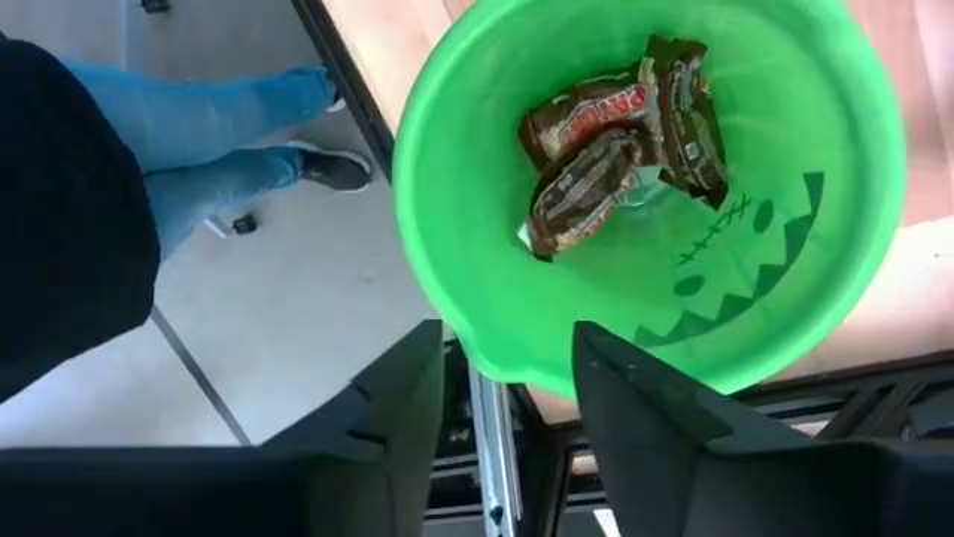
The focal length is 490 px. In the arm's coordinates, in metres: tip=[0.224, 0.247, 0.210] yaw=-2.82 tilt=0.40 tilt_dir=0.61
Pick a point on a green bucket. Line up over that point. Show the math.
Green bucket: at (726, 285)
Spot straight below the gripper: (622, 161)
Error right in the image ≈ 0.056 m
Error up in the image ≈ -0.039 m
Image right, in the arm's axes = (cos(yaw), sin(yaw)) = (cos(-2.82), sin(-2.82)) = (-0.949, -0.316)
Image up, in the arm's axes = (-sin(yaw), cos(yaw)) = (0.316, -0.949)
Move = error right × image right + error up × image up = 0.056 × (-0.949, -0.316) + (-0.039) × (0.316, -0.949) = (-0.065, 0.019) m
Goal = tip + move = (0.224, 0.247) + (-0.065, 0.019) = (0.159, 0.266) m
Distance to move = √((-0.065)² + 0.019²) = 0.068 m
Lined up to begin with (within 0.02 m)? 0.068 ≥ 0.02, so no
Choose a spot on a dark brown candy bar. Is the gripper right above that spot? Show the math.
Dark brown candy bar: at (588, 179)
Spot straight below the gripper: (622, 161)
Error right in the image ≈ -0.016 m
Error up in the image ≈ -0.011 m
Image right, in the arm's axes = (cos(yaw), sin(yaw)) = (cos(-2.82), sin(-2.82)) = (-0.949, -0.316)
Image up, in the arm's axes = (-sin(yaw), cos(yaw)) = (0.316, -0.949)
Move = error right × image right + error up × image up = -0.016 × (-0.949, -0.316) + (-0.011) × (0.316, -0.949) = (0.012, 0.015) m
Goal = tip + move = (0.224, 0.247) + (0.012, 0.015) = (0.236, 0.262) m
Distance to move = √(0.012² + 0.015²) = 0.019 m
Lined up (within 0.02 m)? 0.019 < 0.02, so yes
